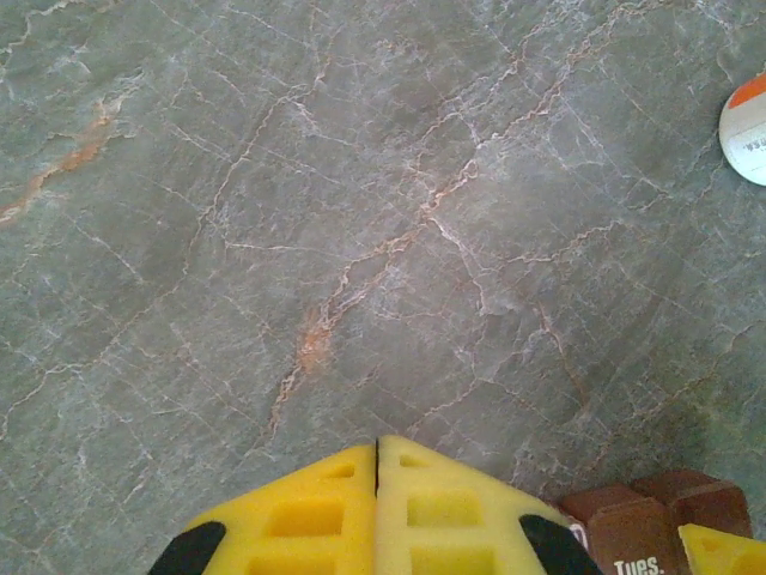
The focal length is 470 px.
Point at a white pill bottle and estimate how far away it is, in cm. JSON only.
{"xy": [743, 116], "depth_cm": 17.8}
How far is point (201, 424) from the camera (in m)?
0.155
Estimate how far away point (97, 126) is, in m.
0.156
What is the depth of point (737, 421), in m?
0.181
